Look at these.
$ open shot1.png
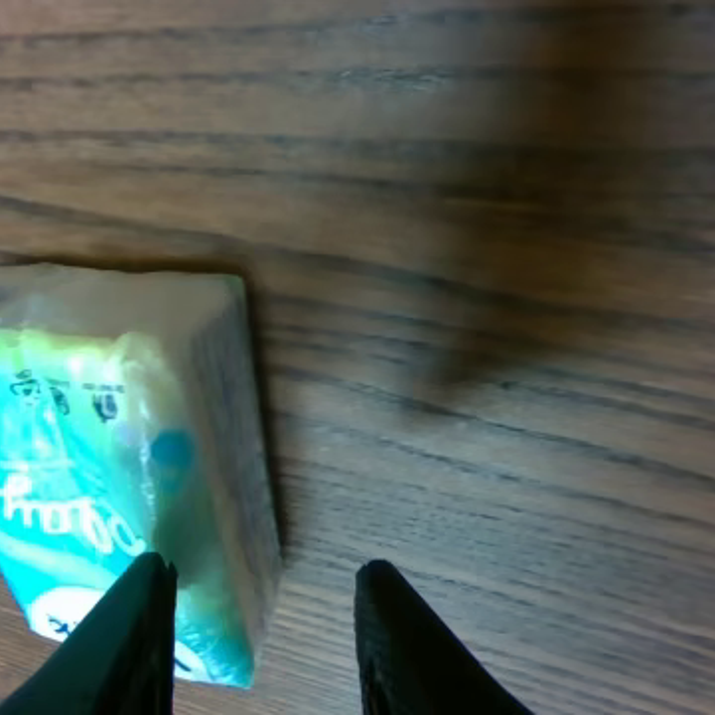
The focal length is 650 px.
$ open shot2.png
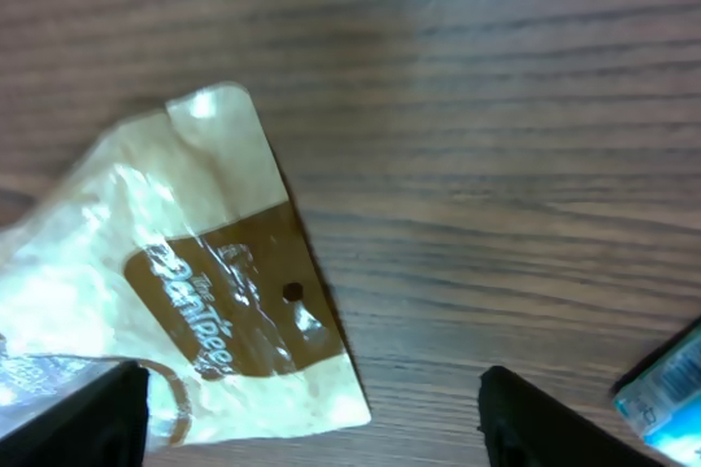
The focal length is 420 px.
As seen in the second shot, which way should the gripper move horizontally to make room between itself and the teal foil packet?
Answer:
left
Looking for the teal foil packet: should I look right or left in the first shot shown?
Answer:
left
